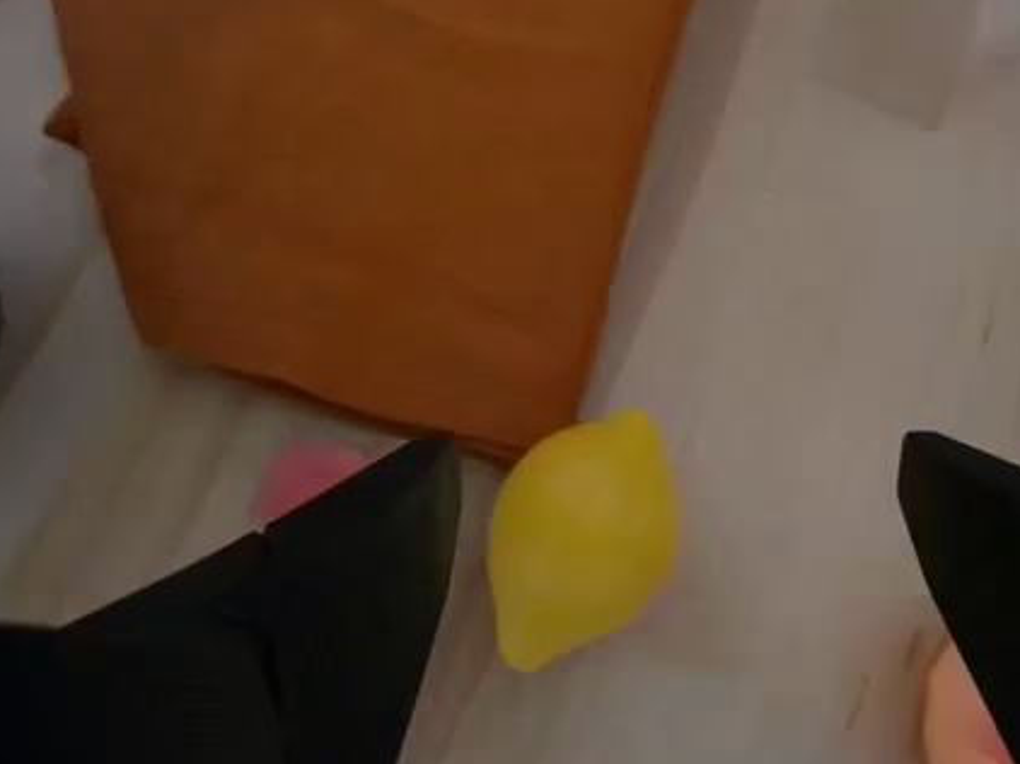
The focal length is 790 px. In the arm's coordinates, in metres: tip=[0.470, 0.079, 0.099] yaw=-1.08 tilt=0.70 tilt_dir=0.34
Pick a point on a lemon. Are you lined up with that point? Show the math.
Lemon: pixel (581, 533)
Spot straight below the gripper: (628, 527)
Gap right in the image ≈ -0.011 m
Gap up in the image ≈ -0.001 m
Image right, in the arm's axes = (cos(yaw), sin(yaw)) = (cos(-1.08), sin(-1.08)) = (0.471, -0.882)
Image up, in the arm's axes = (-sin(yaw), cos(yaw)) = (0.882, 0.471)
Move = gap right × image right + gap up × image up = -0.011 × (0.471, -0.882) + (-0.001) × (0.882, 0.471) = (-0.006, 0.009) m
New position = tip + move = (0.470, 0.079) + (-0.006, 0.009) = (0.464, 0.088) m
Length of the move = √((-0.006)² + 0.009²) = 0.011 m
Lined up (within 0.02 m)? 0.011 < 0.02, so yes
